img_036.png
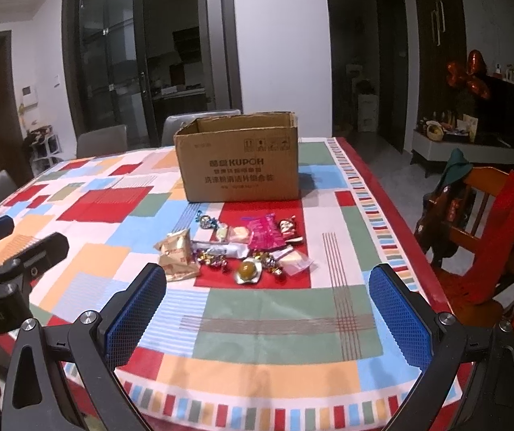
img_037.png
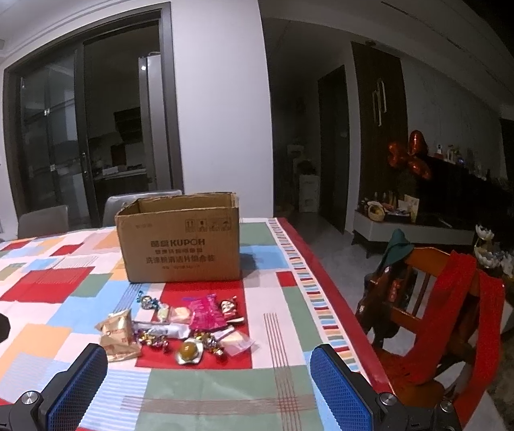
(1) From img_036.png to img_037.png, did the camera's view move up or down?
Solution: Up.
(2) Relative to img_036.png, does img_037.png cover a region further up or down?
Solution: Up.
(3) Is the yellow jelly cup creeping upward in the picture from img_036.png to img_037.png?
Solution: No.
